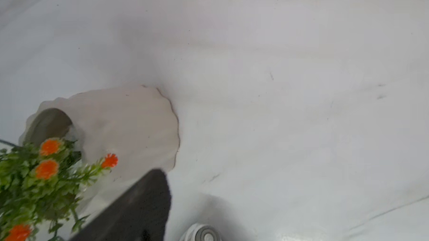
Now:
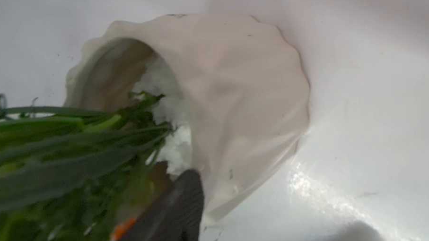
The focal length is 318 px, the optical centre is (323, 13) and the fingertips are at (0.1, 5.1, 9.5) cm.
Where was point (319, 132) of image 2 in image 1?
[185, 146]
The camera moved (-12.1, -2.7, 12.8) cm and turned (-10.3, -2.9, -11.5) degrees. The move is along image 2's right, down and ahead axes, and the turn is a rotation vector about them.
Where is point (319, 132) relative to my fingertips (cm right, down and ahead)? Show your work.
In image 1: (185, 146)
Lens distortion: small
Corrected for the turn = (185, 146) rotated by (10.3, 2.9, 11.5) degrees = (193, 55)
Disparity in x = 193 - 319 = -126 px
Pixels from centre = 193 - 323 = -130 px
Depth = (focal length × move right - pixels from centre × move ahead) / disparity = (318 × (-12.1) - (-130) × 12.8) / (-126) = (-3847.8 - (-1664)) / (-126) = -2183.8 / (-126) = 17.3 cm
Right of the camera ≈ -0.2 cm
Down from the camera ≈ 6.1 cm
Offset = (right, down, depth) - fingertips = (-0.2, 6.1, 17.3) - (0.1, 5.1, 9.5) = (-0.3, 1.0, 7.8) cm
Is that point where the fingertips would close? no
